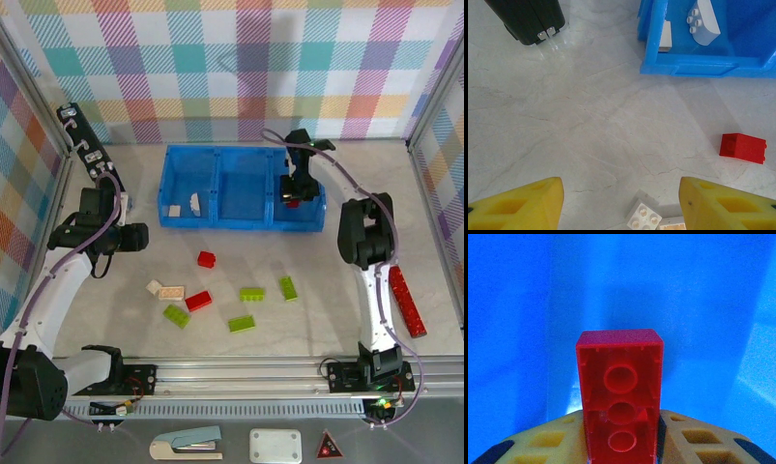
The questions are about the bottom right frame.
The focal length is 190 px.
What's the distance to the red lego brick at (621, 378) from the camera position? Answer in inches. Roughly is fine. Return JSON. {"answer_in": 3}
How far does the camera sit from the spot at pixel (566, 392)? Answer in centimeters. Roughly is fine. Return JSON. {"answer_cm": 14}
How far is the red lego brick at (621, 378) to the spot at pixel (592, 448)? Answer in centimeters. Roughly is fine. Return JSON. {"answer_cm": 4}
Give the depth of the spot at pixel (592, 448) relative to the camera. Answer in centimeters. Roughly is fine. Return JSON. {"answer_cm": 8}
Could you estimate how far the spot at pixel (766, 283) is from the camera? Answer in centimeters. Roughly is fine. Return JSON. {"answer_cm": 11}
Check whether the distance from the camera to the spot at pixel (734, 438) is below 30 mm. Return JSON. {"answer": false}
